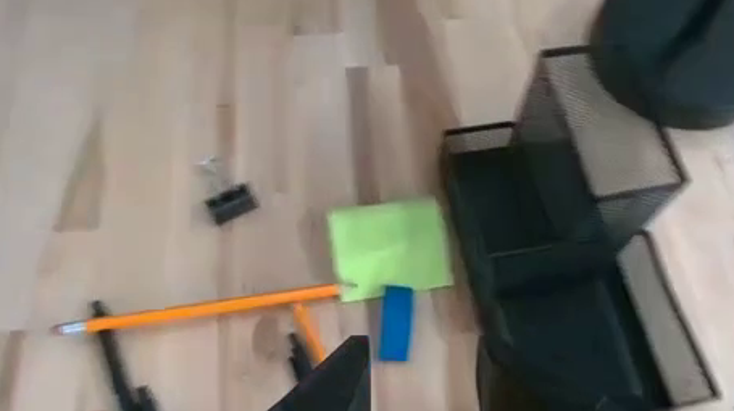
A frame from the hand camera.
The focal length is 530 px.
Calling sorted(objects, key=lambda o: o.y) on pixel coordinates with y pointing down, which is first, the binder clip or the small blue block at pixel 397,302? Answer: The binder clip
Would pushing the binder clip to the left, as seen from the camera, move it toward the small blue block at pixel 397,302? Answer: No
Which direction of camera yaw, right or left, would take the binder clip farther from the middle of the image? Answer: Right
